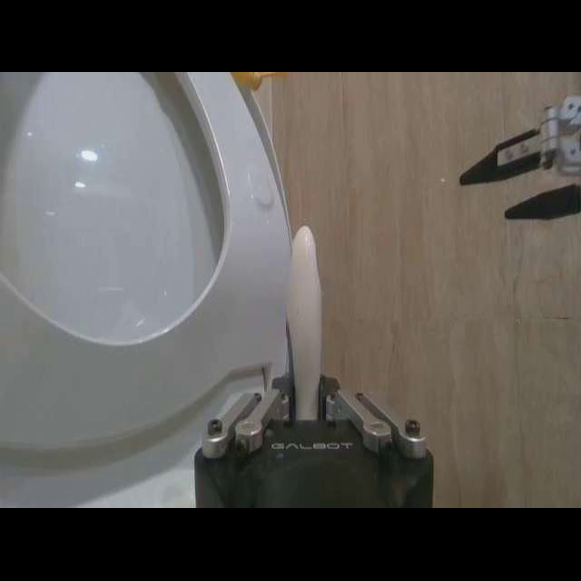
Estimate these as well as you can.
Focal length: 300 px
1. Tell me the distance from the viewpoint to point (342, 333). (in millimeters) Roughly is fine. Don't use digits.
six hundred eighty-one millimetres
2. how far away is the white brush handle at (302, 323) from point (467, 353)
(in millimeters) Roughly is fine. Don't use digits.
four hundred thirty-seven millimetres
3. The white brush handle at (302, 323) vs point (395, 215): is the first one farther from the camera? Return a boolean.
false
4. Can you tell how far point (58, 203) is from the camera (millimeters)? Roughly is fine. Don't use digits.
two hundred eighty-five millimetres
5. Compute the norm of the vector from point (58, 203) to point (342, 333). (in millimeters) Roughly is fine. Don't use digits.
five hundred forty-one millimetres
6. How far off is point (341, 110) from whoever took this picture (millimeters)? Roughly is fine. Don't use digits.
seven hundred four millimetres
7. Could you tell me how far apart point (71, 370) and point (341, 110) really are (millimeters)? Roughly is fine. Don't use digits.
six hundred seventy-eight millimetres
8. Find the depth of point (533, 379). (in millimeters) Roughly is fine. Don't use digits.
four hundred twenty-six millimetres
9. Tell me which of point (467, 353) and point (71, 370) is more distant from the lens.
point (467, 353)
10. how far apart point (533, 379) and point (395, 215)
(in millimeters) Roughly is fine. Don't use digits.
three hundred nine millimetres
